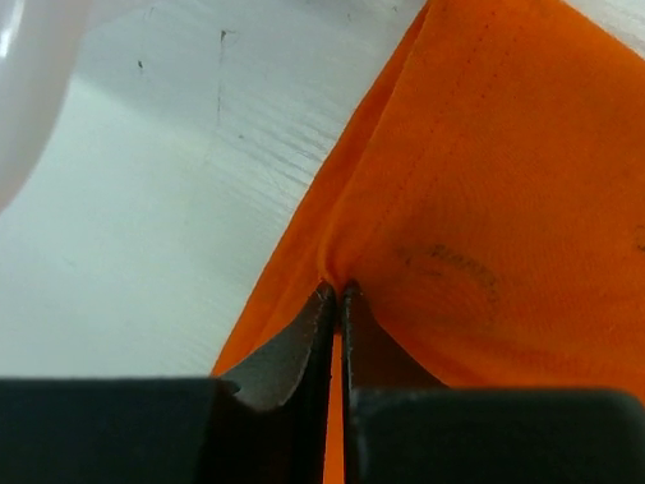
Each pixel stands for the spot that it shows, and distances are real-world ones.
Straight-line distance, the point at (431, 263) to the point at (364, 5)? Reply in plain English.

~7.1 cm

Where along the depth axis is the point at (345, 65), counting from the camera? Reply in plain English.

13.2 cm or so.

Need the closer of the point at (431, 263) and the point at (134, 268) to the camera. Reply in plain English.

The point at (431, 263) is the nearer one.

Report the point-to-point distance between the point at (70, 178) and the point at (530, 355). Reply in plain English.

roughly 15.9 cm

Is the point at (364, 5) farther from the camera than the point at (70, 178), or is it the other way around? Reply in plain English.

That would be the point at (70, 178).

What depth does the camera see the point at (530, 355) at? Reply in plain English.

Approximately 14.1 cm.

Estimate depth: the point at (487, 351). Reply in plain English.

It's about 14.5 cm away.

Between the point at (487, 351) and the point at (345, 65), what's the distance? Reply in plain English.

Estimated: 9.1 cm.

